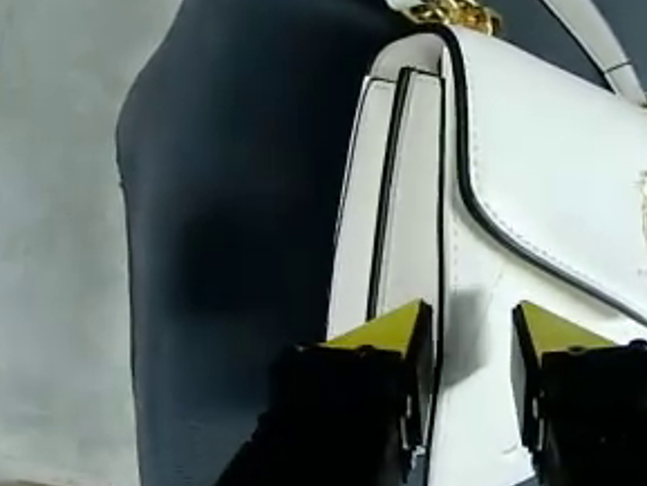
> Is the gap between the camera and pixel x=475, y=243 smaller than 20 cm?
yes
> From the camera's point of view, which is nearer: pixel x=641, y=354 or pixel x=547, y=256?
pixel x=641, y=354
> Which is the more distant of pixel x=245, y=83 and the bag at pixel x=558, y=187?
pixel x=245, y=83
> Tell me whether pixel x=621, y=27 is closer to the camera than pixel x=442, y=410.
no
